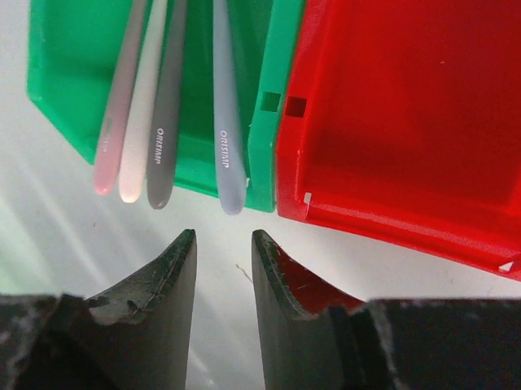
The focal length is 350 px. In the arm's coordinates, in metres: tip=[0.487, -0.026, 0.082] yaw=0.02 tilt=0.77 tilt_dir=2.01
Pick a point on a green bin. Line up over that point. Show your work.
Green bin: at (63, 73)
Spot straight below the gripper: (249, 215)
Gap right in the image ~ -0.088 m
Gap up in the image ~ 0.072 m
Image right, in the arm's axes = (cos(yaw), sin(yaw)) = (cos(0.02), sin(0.02)) = (1.000, 0.020)
Image up, in the arm's axes = (-sin(yaw), cos(yaw)) = (-0.020, 1.000)
Move = gap right * image right + gap up * image up = -0.088 * (1.000, 0.020) + 0.072 * (-0.020, 1.000) = (-0.089, 0.070) m
New position = tip + move = (0.487, -0.026) + (-0.089, 0.070) = (0.398, 0.044) m
Length of the move = sqrt((-0.089)**2 + 0.070**2) = 0.113 m
Lined up already (within 0.02 m)? 0.113 >= 0.02, so no
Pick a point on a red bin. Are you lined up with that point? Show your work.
Red bin: at (430, 122)
Spot straight below the gripper: (249, 215)
Gap right in the image ~ 0.084 m
Gap up in the image ~ 0.048 m
Image right, in the arm's axes = (cos(yaw), sin(yaw)) = (cos(0.02), sin(0.02)) = (1.000, 0.020)
Image up, in the arm's axes = (-sin(yaw), cos(yaw)) = (-0.020, 1.000)
Move = gap right * image right + gap up * image up = 0.084 * (1.000, 0.020) + 0.048 * (-0.020, 1.000) = (0.083, 0.050) m
New position = tip + move = (0.487, -0.026) + (0.083, 0.050) = (0.570, 0.024) m
Length of the move = sqrt(0.083**2 + 0.050**2) = 0.097 m
Lined up (within 0.02 m)? 0.097 >= 0.02, so no
